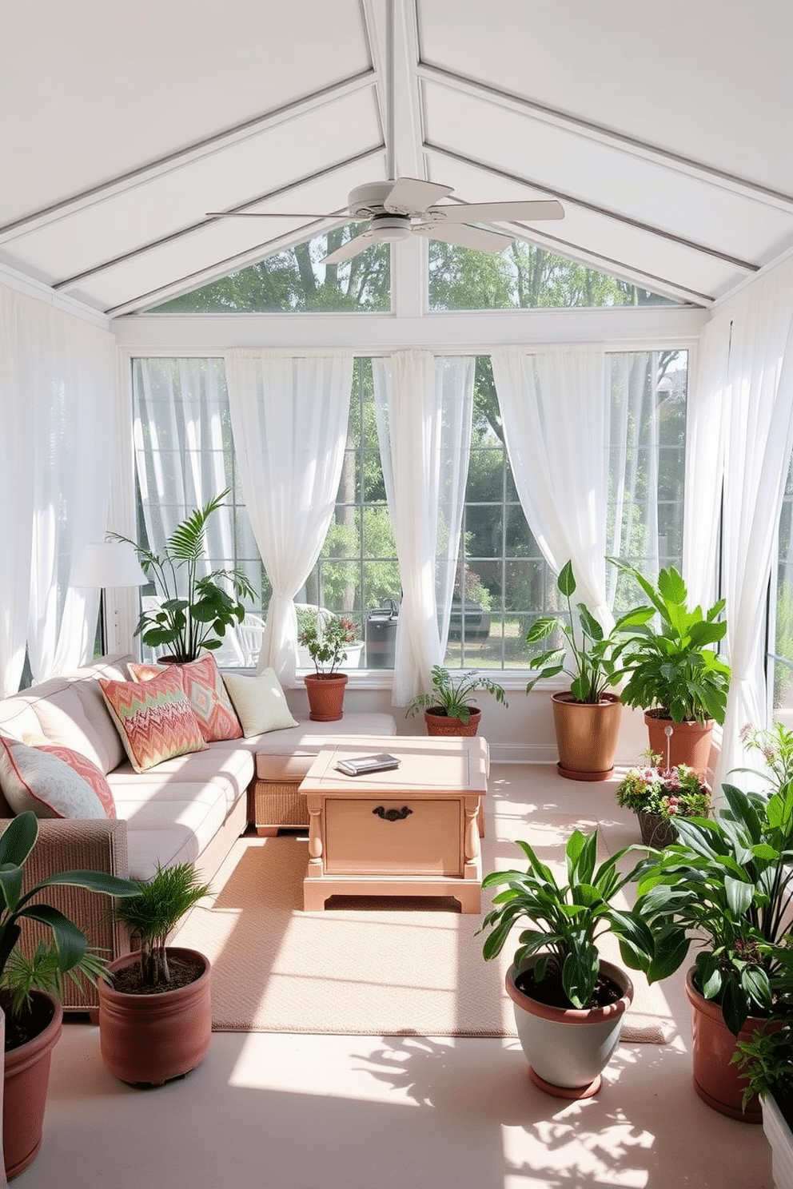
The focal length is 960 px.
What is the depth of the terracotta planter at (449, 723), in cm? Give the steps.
Endpoints: (425, 721), (480, 721)
Actual size: about 32.7 cm
Size in the image = 480 - 425 = 55 px
Distance = focal length * actual size / size in the image = 960 * 32.7 / 55 = 570.8 cm
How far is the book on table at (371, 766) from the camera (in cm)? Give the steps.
Endpoints: (337, 769), (398, 759)
Actual size: about 27.4 cm
Size in the image = sqrt((398 - 337)^2 + (769 - 759)^2) = 62 px
Distance = focal length * actual size / size in the image = 960 * 27.4 / 62 = 424.3 cm
